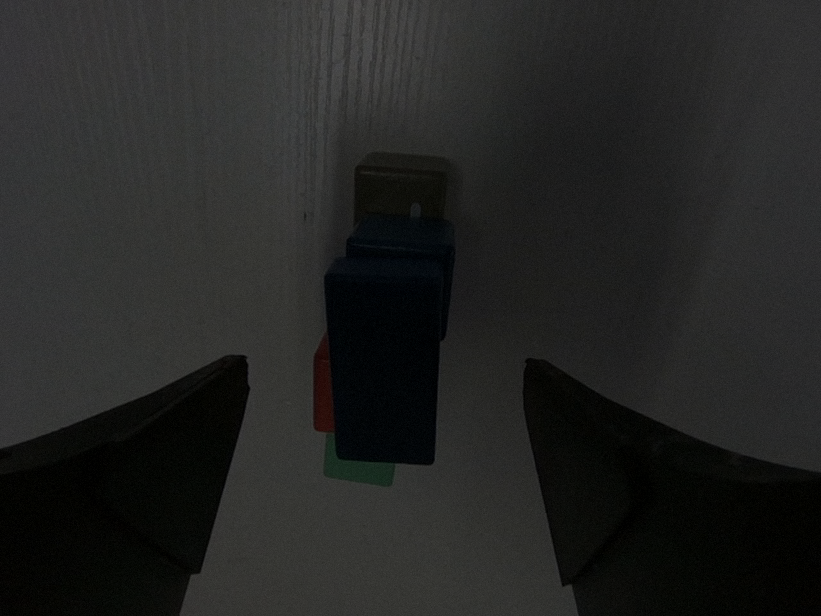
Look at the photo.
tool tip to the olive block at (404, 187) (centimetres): 5.7
